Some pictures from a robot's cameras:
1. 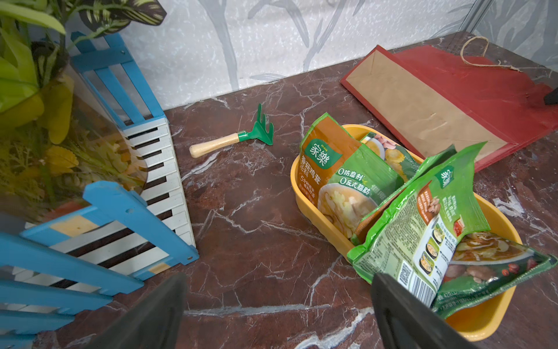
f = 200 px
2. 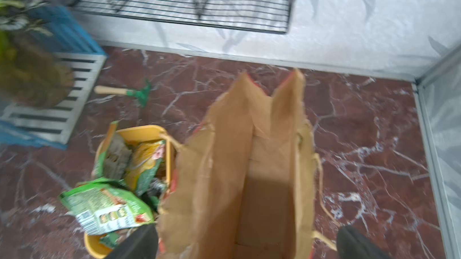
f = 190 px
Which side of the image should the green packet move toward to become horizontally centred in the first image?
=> Left
